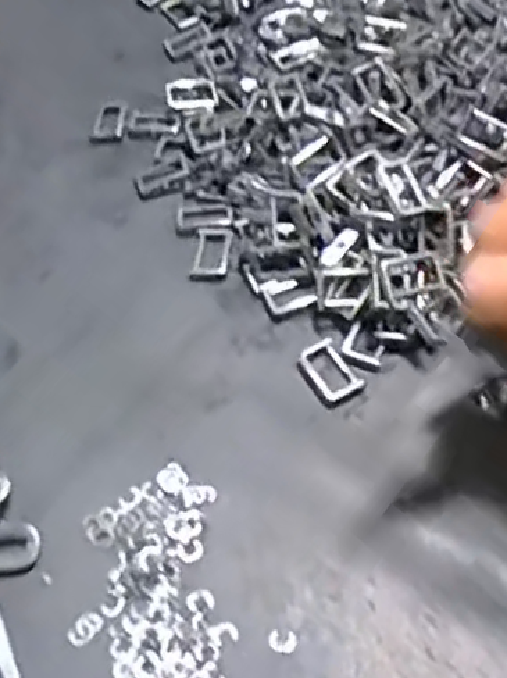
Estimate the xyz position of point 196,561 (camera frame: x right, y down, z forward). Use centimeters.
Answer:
(-1.8, 7.3, 30.4)

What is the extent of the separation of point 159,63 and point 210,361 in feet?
0.649

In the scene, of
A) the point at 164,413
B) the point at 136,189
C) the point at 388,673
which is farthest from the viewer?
the point at 136,189

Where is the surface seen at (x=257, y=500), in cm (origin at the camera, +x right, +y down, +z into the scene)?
(0.2, 5.6, 31.4)

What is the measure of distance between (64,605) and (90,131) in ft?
0.773

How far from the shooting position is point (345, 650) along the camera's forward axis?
0.284 m

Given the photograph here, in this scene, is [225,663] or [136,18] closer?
[225,663]

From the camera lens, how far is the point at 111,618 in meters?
0.296

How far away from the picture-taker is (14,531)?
313 millimetres

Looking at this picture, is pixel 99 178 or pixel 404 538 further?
pixel 99 178

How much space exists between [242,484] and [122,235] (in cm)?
13.6

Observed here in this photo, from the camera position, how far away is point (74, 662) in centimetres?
28.9

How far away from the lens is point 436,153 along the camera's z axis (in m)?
0.361

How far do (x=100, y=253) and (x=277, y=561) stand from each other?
163 millimetres

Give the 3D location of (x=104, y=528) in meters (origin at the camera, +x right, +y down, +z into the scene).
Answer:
(-0.050, 0.064, 0.313)

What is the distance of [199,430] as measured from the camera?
1.087 ft

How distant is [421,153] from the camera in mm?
362

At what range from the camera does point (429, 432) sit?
1.043ft

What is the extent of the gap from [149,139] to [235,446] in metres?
0.177

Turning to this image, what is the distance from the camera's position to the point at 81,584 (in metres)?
0.303

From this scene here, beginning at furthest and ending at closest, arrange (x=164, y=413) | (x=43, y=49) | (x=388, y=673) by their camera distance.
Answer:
(x=43, y=49) > (x=164, y=413) > (x=388, y=673)

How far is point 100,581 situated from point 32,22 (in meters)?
0.327
